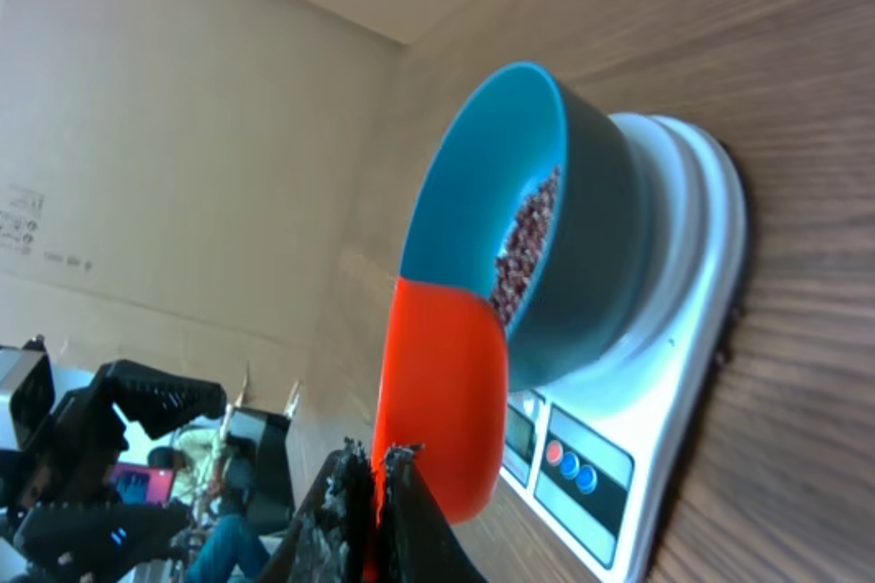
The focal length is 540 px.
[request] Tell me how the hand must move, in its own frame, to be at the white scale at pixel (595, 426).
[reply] right: 101 mm, down: 99 mm, forward: 136 mm
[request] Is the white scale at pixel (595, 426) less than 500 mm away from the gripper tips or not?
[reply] yep
